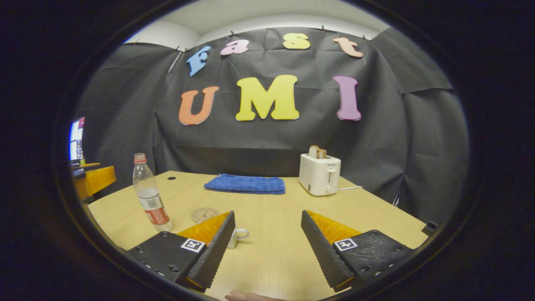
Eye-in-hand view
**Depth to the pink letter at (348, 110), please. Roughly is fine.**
Roughly 60 cm from the viewpoint.

